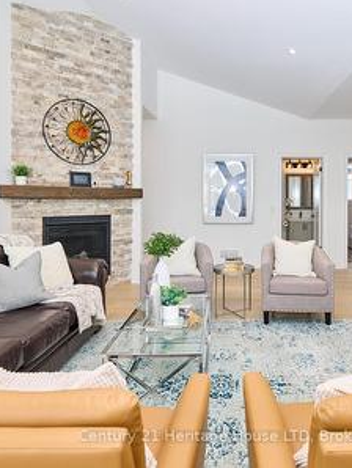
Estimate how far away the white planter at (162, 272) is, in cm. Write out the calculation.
Edges: (161, 258), (161, 286)
Real span ≈ 21.6 cm
Span in the image = 286 − 258 = 28 px
Focal length ≈ 420 px
Depth = focal length × real span ÷ span in the image = 420 × 21.6 ÷ 28 = 324.0 cm
